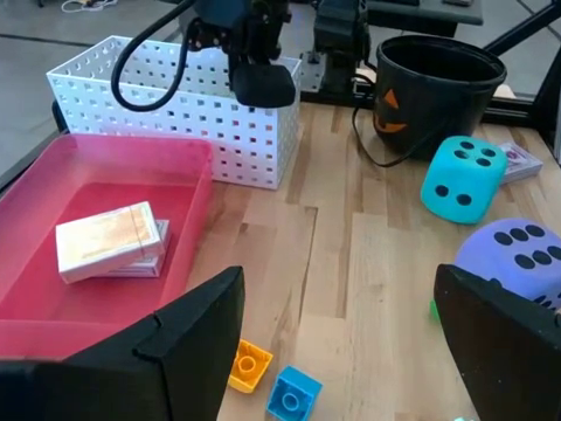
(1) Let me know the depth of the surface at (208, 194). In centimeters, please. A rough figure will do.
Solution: around 47cm
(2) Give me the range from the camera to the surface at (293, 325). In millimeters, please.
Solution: around 356mm
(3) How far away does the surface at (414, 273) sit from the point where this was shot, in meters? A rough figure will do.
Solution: around 0.40m
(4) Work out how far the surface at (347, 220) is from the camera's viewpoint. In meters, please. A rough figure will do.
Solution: around 0.46m
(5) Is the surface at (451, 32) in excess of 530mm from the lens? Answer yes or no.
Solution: yes
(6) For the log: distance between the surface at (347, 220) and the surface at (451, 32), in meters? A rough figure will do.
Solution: around 0.83m
